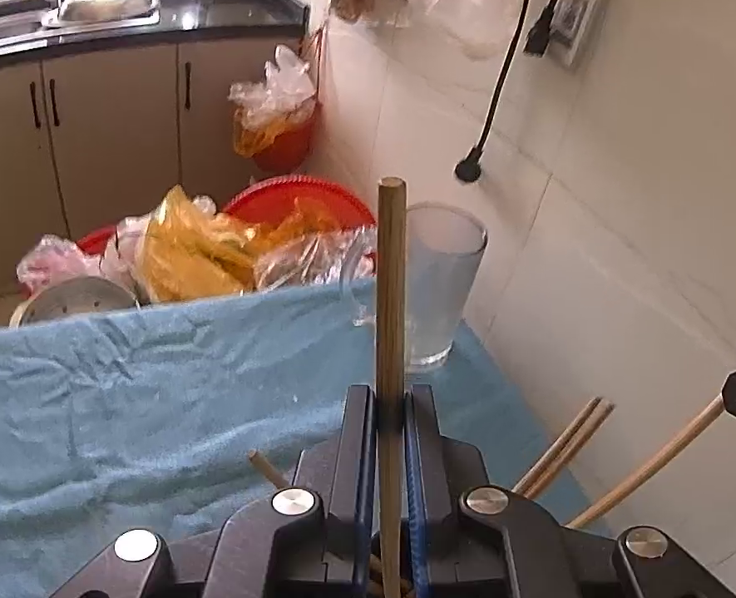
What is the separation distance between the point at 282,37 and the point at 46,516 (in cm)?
122.4

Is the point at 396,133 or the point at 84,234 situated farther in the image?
the point at 84,234

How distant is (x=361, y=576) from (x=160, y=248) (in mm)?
769

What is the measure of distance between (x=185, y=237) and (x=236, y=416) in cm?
42.6

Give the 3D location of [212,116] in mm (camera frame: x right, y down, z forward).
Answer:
(-425, -489, 1277)

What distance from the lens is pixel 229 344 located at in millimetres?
493

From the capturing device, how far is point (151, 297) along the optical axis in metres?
0.77

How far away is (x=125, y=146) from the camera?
48.30 inches

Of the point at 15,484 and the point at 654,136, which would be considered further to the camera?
the point at 654,136

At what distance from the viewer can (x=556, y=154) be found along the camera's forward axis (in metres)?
0.54

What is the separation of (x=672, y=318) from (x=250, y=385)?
1.336ft

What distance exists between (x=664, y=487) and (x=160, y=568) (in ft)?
1.81

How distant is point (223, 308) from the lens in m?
0.53

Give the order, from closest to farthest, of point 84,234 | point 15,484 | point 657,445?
1. point 15,484
2. point 657,445
3. point 84,234

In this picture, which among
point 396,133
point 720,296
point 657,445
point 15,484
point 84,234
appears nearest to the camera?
point 15,484

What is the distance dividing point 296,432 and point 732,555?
455 mm

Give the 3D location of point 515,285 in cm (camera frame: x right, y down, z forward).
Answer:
(19.3, -1.6, 65.4)

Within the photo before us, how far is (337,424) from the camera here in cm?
43.8

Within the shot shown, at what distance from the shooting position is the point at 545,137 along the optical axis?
1.783ft

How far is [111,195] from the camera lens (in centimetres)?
130.8

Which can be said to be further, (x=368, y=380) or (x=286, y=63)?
(x=286, y=63)

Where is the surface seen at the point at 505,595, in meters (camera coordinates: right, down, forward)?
(0.019, 0.043, 0.063)

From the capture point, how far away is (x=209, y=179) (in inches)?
55.40
